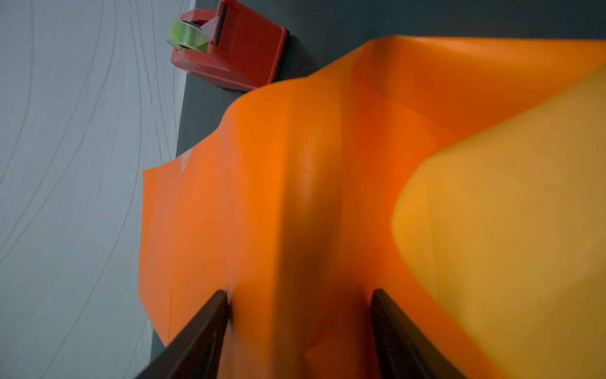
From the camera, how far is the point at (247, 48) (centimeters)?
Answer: approx. 19.1 cm
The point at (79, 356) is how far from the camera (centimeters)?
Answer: approx. 34.7 cm
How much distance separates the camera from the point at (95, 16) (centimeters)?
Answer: approx. 36.9 cm
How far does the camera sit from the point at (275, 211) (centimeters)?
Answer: approx. 7.5 cm
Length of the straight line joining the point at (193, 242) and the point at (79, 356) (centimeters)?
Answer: approx. 44.2 cm
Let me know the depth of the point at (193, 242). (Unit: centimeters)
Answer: approx. 12.4 cm
